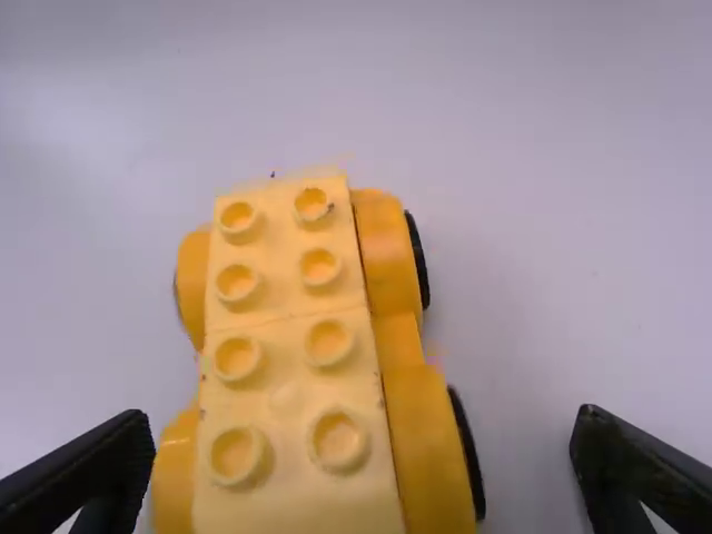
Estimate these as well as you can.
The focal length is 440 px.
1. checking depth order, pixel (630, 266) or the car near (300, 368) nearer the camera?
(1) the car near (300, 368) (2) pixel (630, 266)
(1) the car near (300, 368)
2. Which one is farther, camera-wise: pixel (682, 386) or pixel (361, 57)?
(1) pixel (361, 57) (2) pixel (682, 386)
(1) pixel (361, 57)
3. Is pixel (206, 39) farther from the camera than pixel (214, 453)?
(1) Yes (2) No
(1) Yes
